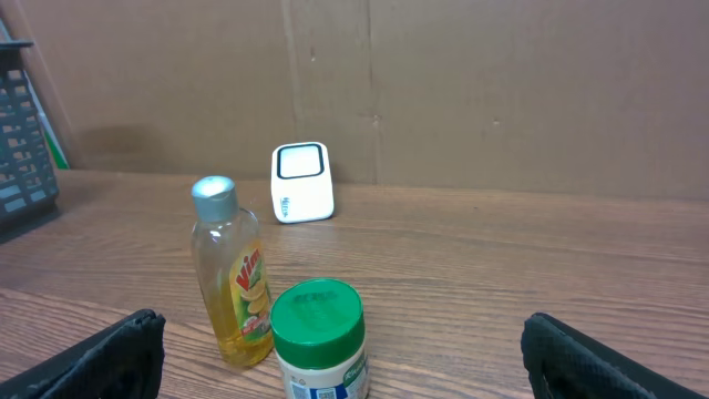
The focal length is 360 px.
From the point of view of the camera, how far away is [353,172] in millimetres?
666

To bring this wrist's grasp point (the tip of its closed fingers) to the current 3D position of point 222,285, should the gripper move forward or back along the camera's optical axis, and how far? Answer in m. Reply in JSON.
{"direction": "forward", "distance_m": 0.183}

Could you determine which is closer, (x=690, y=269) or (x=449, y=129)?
(x=690, y=269)

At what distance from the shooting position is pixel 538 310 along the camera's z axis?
34.5 cm

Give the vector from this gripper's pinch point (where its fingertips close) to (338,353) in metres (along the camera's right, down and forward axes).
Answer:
(-0.008, 0.065, 0.136)

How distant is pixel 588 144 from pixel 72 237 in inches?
31.41

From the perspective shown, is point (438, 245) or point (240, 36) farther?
point (240, 36)

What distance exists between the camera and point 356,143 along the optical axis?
640 mm

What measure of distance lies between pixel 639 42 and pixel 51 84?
3.730 ft

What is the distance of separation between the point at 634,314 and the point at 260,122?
0.616 m

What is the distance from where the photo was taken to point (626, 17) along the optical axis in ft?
1.470

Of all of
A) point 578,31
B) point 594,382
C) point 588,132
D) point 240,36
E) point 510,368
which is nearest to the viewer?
point 594,382

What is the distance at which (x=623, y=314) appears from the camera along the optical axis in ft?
1.091

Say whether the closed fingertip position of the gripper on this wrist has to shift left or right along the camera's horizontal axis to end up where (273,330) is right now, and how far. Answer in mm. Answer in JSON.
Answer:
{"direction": "left", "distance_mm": 52}

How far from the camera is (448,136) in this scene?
58.3cm

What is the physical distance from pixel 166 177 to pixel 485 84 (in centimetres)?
66.2

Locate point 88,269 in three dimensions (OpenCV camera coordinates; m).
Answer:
(-0.348, 0.095, 0.470)

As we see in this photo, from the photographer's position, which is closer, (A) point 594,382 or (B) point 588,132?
(A) point 594,382

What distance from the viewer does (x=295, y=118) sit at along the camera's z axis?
2.159ft

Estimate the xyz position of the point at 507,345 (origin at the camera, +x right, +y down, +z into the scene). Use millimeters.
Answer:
(137, 129, 312)

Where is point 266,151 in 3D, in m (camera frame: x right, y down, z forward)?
(-0.167, -0.091, 0.709)

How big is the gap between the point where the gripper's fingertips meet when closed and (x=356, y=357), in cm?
16.5

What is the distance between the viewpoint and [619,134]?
0.506 meters

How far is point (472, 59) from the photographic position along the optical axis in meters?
0.523

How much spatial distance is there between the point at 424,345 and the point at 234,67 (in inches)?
22.50

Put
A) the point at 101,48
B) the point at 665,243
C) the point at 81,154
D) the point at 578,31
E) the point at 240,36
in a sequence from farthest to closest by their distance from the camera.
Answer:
the point at 81,154 → the point at 101,48 → the point at 240,36 → the point at 578,31 → the point at 665,243

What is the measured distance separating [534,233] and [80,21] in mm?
927
